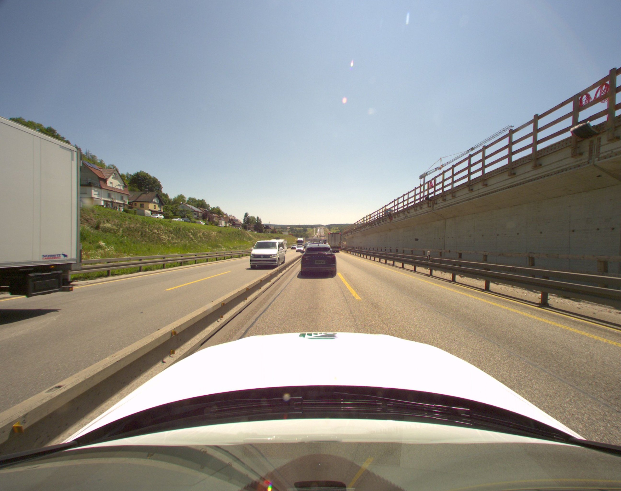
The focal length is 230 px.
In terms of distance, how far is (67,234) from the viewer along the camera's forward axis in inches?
221

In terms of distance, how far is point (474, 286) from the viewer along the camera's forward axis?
8587 millimetres

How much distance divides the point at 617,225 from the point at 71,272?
15.6 m

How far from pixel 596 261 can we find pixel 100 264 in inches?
549

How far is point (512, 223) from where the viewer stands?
11.3m

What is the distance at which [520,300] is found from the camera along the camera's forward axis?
6412 mm

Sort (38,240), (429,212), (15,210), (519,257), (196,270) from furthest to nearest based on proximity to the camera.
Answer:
(429,212), (196,270), (519,257), (38,240), (15,210)

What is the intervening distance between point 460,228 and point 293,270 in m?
11.3

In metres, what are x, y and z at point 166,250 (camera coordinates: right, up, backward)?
(-19.20, -0.76, -30.06)

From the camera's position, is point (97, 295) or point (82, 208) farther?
point (97, 295)

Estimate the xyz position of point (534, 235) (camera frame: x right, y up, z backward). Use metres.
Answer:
(9.55, 0.38, -10.12)

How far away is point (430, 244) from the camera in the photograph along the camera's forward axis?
19446 millimetres

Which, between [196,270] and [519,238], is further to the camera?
[196,270]

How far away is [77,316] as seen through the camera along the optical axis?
5.01 metres

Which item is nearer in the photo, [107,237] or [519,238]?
[107,237]

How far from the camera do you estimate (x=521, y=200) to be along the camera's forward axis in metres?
10.5

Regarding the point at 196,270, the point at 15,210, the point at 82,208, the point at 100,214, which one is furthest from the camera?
the point at 196,270

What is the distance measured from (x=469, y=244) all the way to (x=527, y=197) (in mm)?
4786

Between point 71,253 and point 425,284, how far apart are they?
10.9 metres

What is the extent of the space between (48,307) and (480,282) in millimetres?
13893

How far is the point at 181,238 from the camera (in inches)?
1519

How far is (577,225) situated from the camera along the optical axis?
8.41 metres

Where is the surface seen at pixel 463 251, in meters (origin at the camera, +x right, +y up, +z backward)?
(8.18, -0.39, -12.75)
